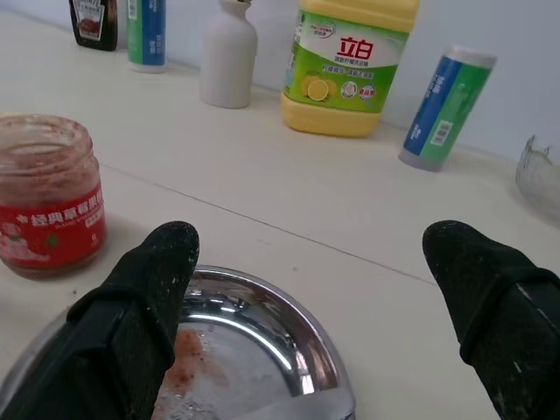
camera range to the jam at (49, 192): 183 millimetres
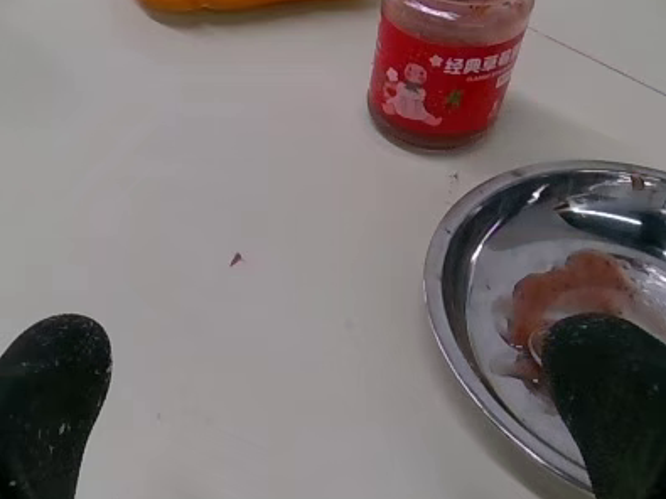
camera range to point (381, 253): 257 millimetres
